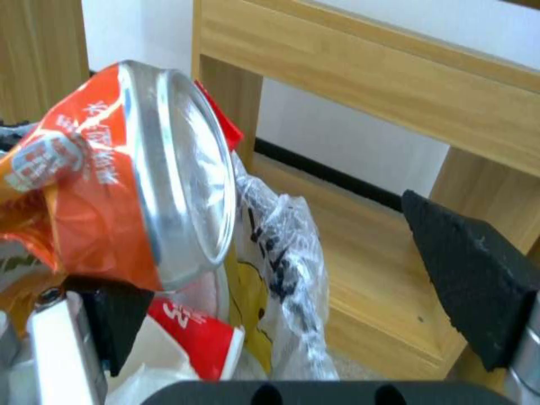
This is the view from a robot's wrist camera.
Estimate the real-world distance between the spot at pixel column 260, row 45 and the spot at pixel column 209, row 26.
The segment joining the spot at pixel column 260, row 45 and the spot at pixel column 209, row 26 has a length of 8.1 cm.
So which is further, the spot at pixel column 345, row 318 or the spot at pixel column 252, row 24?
In terms of distance to the camera, between the spot at pixel column 345, row 318 and the spot at pixel column 252, row 24 the larger belongs to the spot at pixel column 345, row 318.
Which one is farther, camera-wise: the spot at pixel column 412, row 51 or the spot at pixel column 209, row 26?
Of the pair the spot at pixel column 412, row 51 and the spot at pixel column 209, row 26, the one farther out is the spot at pixel column 209, row 26.
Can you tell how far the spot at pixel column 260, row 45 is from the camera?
By my estimate, the spot at pixel column 260, row 45 is 40.0 cm from the camera.
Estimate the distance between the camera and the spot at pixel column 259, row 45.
The distance from the camera to the spot at pixel column 259, row 45 is 40.0 cm.
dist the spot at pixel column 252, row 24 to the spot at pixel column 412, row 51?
As the crow flies, the spot at pixel column 252, row 24 to the spot at pixel column 412, row 51 is 21.8 cm.
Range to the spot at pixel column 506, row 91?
In camera coordinates, the spot at pixel column 506, row 91 has a depth of 33.9 cm.
